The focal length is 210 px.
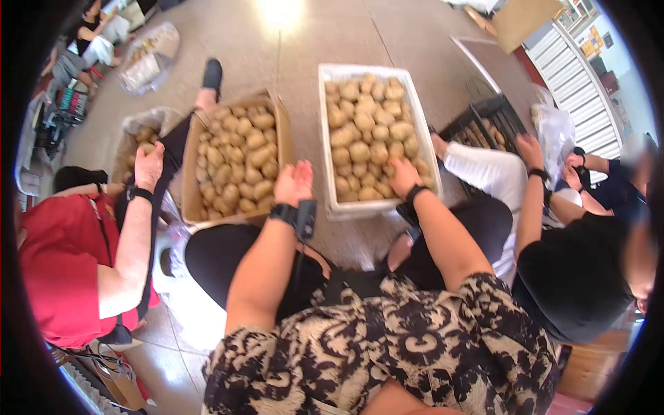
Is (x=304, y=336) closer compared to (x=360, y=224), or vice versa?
(x=304, y=336)

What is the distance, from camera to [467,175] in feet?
2.064

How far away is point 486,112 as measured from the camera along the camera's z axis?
2.743ft

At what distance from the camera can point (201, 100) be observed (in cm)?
66.5

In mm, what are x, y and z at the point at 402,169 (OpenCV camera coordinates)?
(153, -79, 496)

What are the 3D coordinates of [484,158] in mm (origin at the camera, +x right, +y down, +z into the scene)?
(438, -132, 528)

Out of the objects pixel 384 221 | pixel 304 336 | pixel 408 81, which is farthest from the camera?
pixel 384 221

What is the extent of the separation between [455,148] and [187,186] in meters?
0.920

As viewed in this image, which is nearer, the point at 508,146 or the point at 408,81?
the point at 408,81

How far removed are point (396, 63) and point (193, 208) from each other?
1.202 m

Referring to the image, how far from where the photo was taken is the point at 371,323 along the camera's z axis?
228 mm

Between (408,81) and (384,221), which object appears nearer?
(408,81)

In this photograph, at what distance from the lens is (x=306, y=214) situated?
367mm

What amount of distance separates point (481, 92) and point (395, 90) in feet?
2.933

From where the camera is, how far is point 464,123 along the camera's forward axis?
2.301 ft

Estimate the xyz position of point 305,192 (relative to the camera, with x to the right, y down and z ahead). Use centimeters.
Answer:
(-7.3, -2.0, 45.5)

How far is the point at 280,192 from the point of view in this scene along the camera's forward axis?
16.82 inches

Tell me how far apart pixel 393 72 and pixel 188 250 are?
78.7cm

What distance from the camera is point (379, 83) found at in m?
0.635

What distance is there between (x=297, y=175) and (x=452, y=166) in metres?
0.549

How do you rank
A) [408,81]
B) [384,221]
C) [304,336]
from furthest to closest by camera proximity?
[384,221]
[408,81]
[304,336]

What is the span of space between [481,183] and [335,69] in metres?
0.614

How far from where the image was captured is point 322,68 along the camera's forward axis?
0.590 meters
